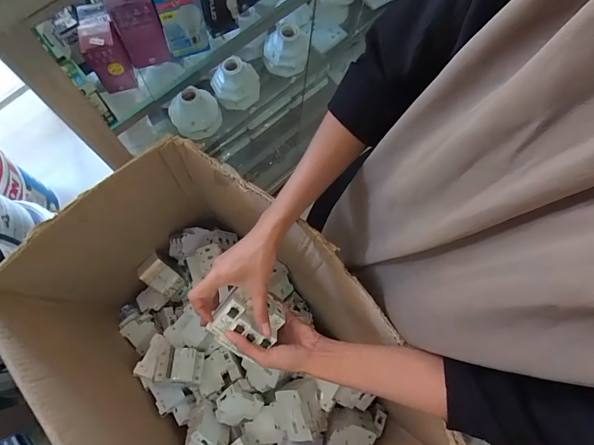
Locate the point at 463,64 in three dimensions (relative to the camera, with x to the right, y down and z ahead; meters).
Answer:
(0.102, -0.098, 0.230)

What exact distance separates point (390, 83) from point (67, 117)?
38.7 cm

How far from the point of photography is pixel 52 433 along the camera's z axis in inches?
13.23

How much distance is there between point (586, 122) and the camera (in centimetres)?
16.5

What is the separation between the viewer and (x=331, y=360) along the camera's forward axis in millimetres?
388

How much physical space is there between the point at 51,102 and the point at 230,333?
0.347m

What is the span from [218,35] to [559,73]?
55.4 cm

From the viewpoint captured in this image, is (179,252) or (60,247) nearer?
(60,247)

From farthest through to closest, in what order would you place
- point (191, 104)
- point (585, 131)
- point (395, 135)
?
point (191, 104) > point (395, 135) > point (585, 131)

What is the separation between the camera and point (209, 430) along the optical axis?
0.551 meters

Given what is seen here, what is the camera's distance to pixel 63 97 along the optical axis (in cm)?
40.0

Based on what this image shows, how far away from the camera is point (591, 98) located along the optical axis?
0.161m

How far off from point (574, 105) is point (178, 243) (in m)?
0.620

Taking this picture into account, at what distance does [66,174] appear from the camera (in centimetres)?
188.2

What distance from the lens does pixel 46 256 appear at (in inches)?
16.94

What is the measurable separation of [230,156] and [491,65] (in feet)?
2.816

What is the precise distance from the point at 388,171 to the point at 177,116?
1.861 feet

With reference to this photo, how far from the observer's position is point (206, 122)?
75.6 centimetres

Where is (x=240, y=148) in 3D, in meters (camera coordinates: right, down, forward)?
(-0.172, -0.218, 1.016)

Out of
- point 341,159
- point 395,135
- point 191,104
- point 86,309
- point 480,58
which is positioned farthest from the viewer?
point 191,104

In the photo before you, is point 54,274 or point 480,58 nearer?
point 480,58

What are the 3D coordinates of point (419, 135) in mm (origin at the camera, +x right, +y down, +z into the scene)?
(93, -67, 279)

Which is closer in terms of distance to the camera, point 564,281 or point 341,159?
point 564,281
